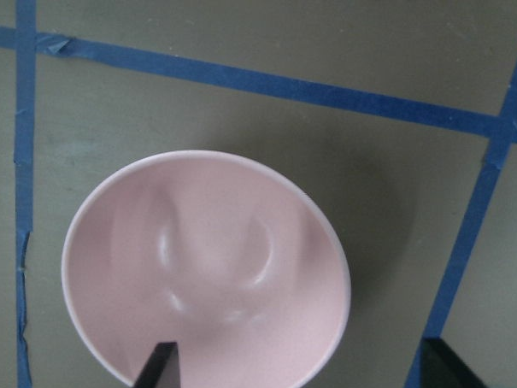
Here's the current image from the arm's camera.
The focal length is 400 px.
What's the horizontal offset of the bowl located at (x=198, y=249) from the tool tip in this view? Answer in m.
left by 0.050 m
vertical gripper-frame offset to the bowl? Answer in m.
up by 0.028 m
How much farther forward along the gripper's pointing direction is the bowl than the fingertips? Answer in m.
0.058 m
